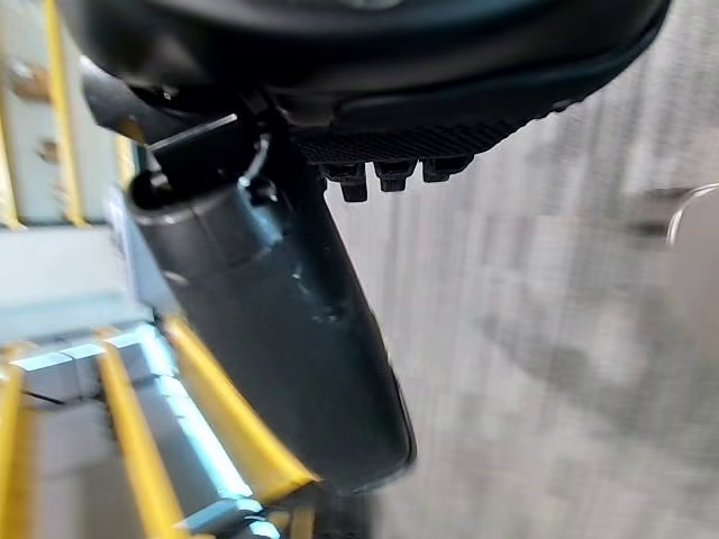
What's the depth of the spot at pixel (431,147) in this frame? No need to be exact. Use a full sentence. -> The z-distance from the camera to the spot at pixel (431,147) is 0.07 metres.
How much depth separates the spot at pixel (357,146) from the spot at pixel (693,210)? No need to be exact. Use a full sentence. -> The range offset of the spot at pixel (693,210) beyond the spot at pixel (357,146) is 0.39 metres.
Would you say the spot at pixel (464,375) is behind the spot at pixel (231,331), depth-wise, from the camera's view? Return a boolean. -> True
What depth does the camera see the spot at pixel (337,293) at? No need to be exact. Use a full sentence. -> The spot at pixel (337,293) has a depth from the camera of 0.07 metres.
